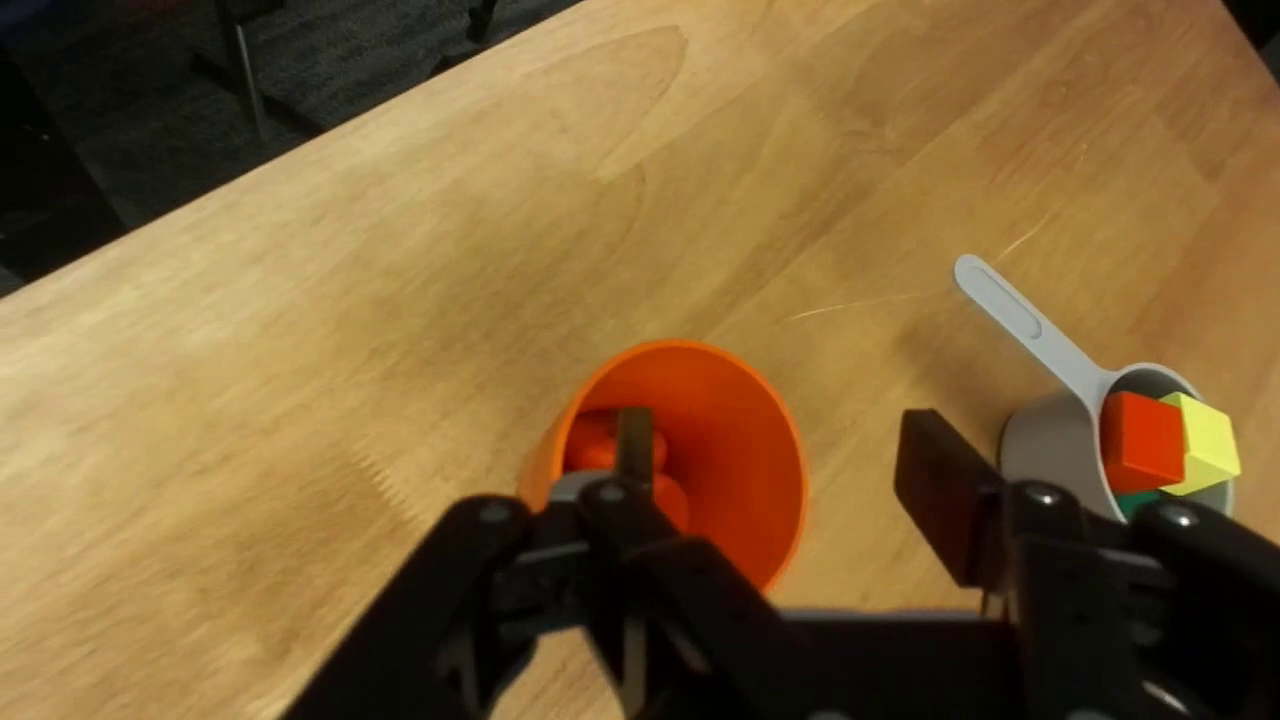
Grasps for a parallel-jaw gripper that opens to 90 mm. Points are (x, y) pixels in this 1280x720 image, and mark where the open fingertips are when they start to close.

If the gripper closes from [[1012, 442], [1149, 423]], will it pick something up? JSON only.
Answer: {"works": false, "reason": "finger_hits_object"}

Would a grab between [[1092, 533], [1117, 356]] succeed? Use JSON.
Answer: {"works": true}

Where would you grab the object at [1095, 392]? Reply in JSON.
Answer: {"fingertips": [[1070, 517], [1116, 355]]}

